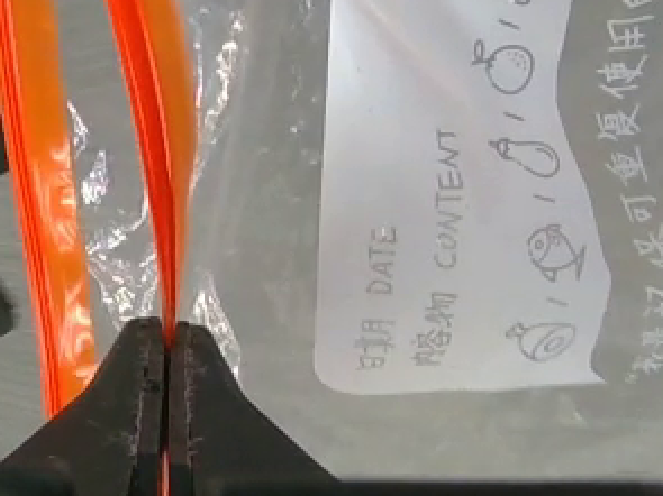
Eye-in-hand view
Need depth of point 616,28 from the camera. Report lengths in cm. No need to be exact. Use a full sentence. From the viewpoint of this photo, point 616,28 is 32 cm away.
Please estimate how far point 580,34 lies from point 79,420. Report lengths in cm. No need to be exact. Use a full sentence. distance from point 580,34 to point 79,420 is roughly 28 cm
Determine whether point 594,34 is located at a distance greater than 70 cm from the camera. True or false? False
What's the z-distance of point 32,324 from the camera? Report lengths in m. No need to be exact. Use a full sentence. In camera coordinates, point 32,324 has a depth of 0.52 m.
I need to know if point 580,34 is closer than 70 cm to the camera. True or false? True
